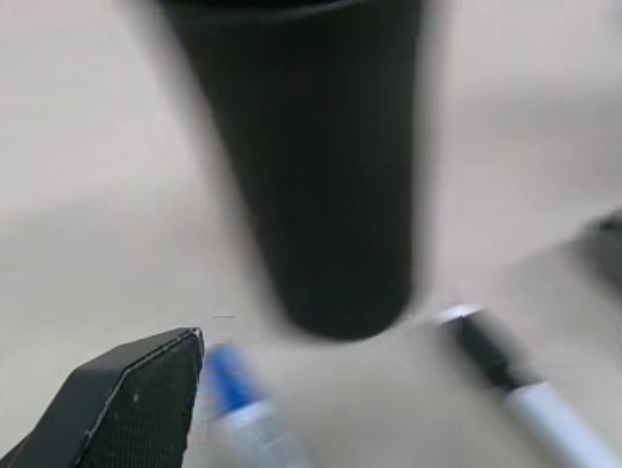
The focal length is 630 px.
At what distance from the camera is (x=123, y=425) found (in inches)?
2.88

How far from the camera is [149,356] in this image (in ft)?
0.279

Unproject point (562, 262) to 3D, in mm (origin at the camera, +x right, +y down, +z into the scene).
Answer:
(94, 11, 227)

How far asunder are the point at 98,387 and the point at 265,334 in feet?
0.494

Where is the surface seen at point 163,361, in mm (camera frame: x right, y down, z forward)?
(-21, 18, 89)

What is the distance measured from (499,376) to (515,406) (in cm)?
1.0

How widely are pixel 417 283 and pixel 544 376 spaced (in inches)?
2.12

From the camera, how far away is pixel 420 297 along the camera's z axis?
0.738 ft

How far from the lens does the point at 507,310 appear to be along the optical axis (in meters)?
0.215

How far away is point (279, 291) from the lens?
0.693ft

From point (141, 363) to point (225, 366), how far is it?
0.393 ft

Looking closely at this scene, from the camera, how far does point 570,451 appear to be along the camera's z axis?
0.165 m

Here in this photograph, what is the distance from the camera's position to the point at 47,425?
0.224ft

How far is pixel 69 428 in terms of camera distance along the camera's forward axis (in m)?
0.067

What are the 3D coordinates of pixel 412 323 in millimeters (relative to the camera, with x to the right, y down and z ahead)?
(36, 32, 218)

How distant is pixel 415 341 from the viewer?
212 millimetres
